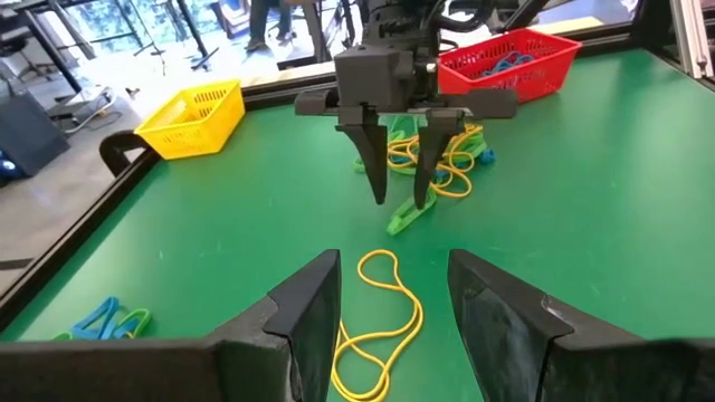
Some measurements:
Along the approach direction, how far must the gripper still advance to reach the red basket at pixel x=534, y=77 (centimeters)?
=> 36.0 cm
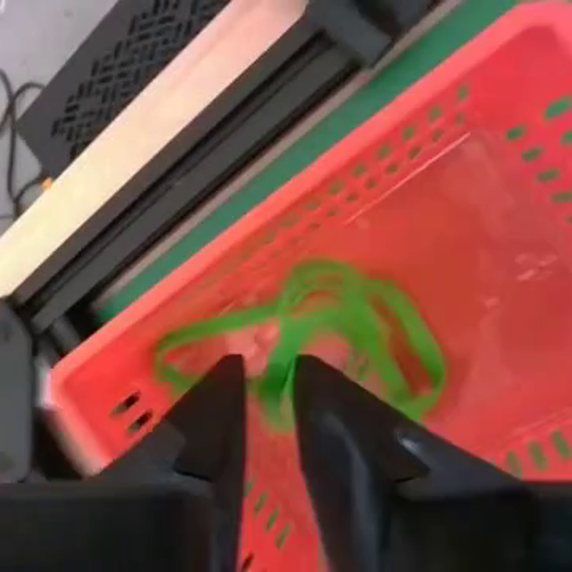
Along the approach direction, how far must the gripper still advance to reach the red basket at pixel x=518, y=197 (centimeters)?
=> 5.0 cm
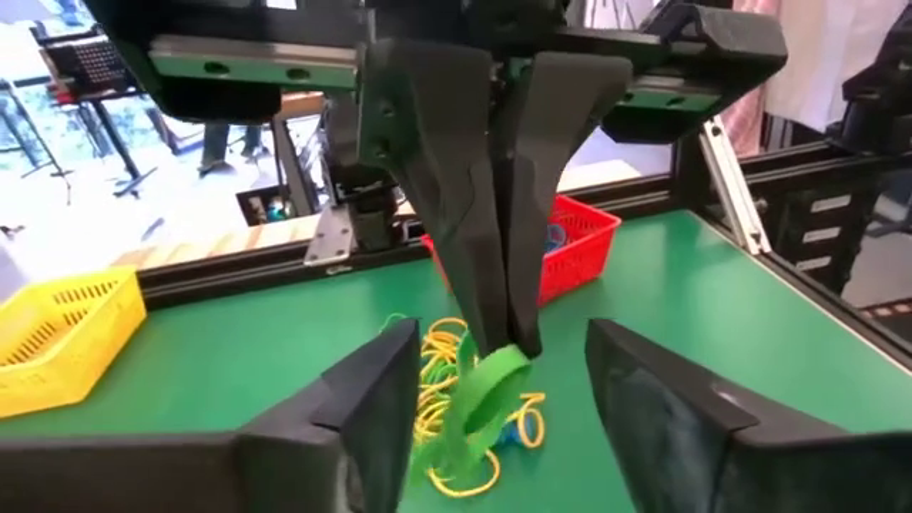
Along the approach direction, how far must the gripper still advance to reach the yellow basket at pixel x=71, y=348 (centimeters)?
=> 23.0 cm
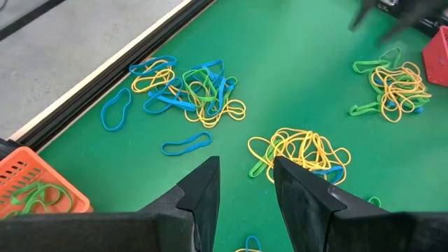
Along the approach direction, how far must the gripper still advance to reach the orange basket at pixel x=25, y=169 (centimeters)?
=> 14.5 cm
